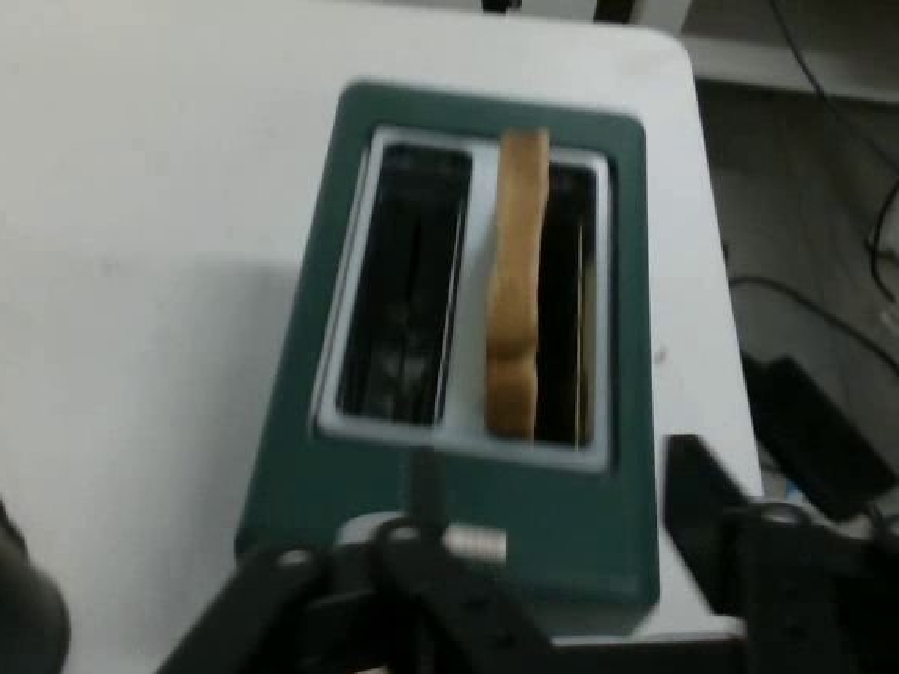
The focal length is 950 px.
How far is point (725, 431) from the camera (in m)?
0.478
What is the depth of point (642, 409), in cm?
30.3
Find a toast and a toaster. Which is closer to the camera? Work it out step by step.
Toast: at (519, 283), depth ≈ 27.0 cm
Toaster: at (473, 315), depth ≈ 31.9 cm
Compare the depths: 27.0 < 31.9
Answer: toast
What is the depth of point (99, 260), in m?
0.519
